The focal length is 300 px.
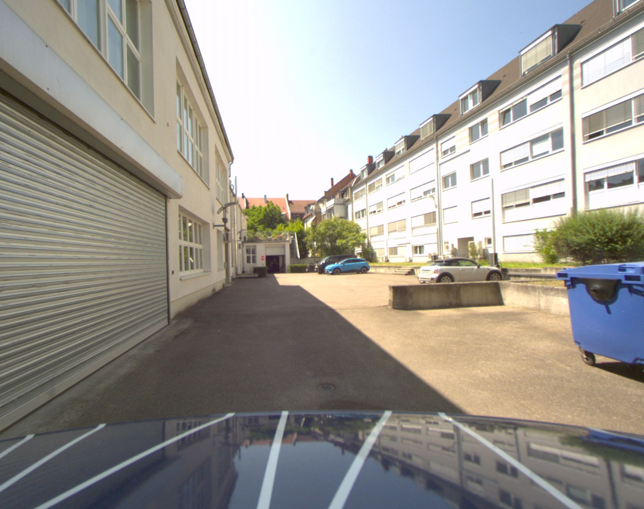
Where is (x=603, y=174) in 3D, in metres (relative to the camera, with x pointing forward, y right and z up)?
(18.20, 14.63, 4.19)

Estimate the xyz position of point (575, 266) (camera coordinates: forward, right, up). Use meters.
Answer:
(15.25, 11.18, -0.55)

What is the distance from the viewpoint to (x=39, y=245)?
3.02m

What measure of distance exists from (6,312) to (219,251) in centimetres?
1394

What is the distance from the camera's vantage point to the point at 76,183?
3.66 meters

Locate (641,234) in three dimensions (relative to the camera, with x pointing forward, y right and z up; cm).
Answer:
(1331, 1203, 72)

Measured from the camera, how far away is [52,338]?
3.20 m

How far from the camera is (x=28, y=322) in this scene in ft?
9.32

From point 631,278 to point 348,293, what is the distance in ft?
35.4

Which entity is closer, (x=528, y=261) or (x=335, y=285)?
(x=335, y=285)

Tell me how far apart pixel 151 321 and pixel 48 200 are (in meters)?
3.52

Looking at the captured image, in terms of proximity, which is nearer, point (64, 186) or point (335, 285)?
point (64, 186)

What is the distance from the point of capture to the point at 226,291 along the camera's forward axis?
1539 centimetres

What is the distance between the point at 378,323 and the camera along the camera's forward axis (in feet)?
24.6

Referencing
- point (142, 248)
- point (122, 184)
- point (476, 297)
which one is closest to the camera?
point (122, 184)

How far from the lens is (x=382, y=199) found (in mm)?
41507

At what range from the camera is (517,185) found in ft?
74.9

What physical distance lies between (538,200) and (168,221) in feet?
91.1

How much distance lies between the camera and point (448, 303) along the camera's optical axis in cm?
882

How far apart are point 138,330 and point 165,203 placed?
323 cm

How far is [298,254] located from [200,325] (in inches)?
1598

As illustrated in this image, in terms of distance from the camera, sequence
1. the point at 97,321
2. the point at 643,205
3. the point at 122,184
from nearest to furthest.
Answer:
the point at 97,321 < the point at 122,184 < the point at 643,205
